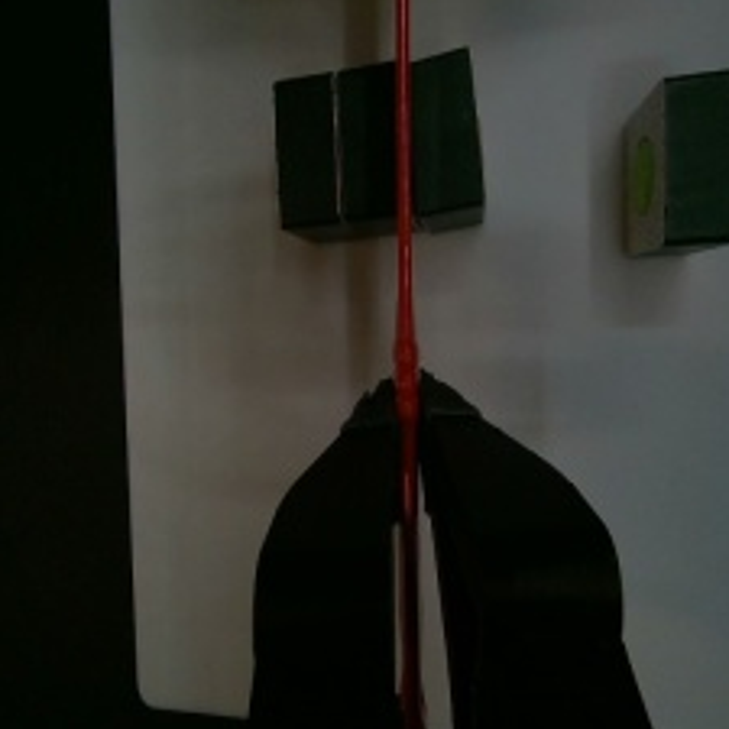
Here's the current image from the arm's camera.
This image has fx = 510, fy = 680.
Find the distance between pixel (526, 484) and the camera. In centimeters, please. The camera is 8.4 centimetres from pixel (526, 484).
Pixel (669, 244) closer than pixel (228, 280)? Yes.
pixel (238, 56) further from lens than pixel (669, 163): Yes.
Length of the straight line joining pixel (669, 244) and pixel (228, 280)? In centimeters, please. About 15.4 centimetres, straight-line.
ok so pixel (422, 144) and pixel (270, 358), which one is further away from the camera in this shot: Pixel (270, 358) is deeper.
